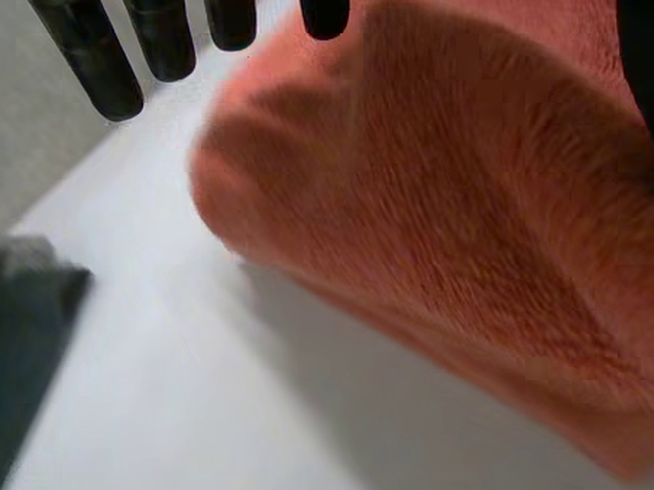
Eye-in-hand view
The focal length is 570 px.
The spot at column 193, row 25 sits 62.9 centimeters from the camera.
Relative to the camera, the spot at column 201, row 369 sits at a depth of 21.1 centimeters.
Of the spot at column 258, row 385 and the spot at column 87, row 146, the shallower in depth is the spot at column 258, row 385.
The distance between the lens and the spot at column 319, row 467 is 15.2 centimeters.
